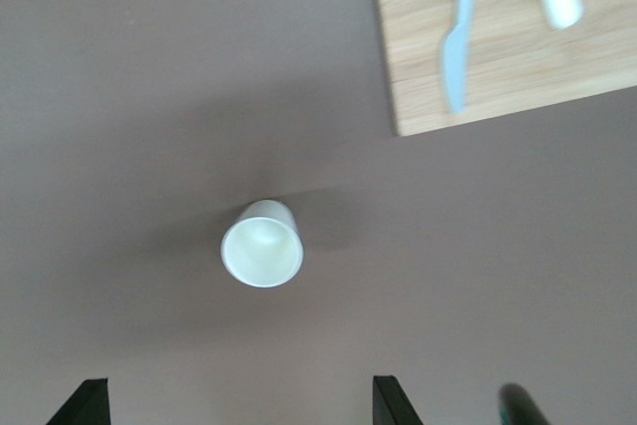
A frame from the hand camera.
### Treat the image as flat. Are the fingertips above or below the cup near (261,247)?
The fingertips appear below the cup near (261,247) in the image.

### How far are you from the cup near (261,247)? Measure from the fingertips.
12.8 in in a straight line.

